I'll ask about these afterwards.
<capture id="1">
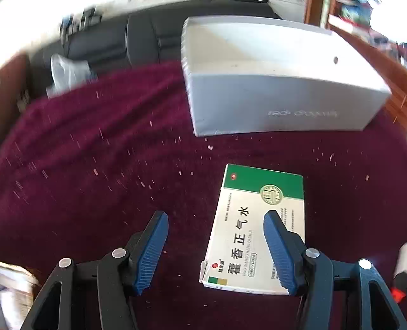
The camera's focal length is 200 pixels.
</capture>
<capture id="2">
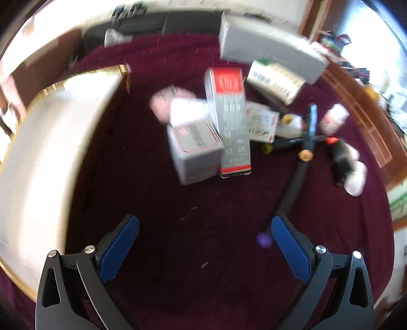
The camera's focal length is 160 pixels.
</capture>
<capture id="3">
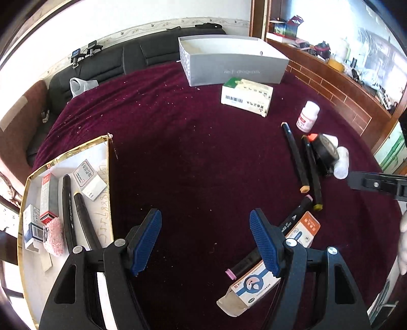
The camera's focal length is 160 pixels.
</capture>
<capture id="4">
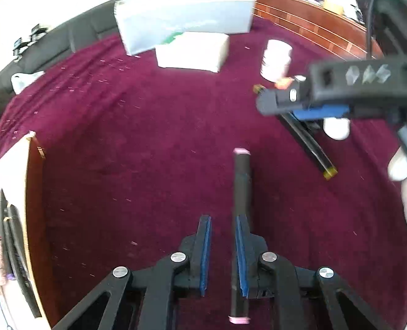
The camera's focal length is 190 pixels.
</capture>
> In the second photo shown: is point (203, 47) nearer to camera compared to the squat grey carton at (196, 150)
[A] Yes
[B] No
[B] No
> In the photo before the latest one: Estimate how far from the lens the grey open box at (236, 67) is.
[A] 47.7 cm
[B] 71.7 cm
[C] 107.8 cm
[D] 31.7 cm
[D] 31.7 cm
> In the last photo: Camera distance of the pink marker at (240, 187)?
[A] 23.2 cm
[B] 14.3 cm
[B] 14.3 cm
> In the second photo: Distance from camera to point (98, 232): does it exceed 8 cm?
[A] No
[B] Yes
[B] Yes
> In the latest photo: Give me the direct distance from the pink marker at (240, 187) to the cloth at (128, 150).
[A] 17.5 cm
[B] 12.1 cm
[B] 12.1 cm
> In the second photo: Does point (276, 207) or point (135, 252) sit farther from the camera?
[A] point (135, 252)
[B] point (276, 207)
[B] point (276, 207)
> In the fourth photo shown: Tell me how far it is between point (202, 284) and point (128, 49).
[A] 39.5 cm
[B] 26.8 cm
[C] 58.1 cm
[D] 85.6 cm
[A] 39.5 cm
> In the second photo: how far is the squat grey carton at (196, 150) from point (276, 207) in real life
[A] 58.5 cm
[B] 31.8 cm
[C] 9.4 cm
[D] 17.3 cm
[C] 9.4 cm
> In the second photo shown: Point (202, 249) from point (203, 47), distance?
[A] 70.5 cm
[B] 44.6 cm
[B] 44.6 cm
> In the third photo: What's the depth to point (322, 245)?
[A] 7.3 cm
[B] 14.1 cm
[B] 14.1 cm
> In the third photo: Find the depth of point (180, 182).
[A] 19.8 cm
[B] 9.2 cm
[A] 19.8 cm
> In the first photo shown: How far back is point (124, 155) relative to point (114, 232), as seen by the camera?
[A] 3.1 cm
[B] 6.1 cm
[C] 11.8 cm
[B] 6.1 cm
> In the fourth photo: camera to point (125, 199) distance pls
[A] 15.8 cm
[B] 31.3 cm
[A] 15.8 cm
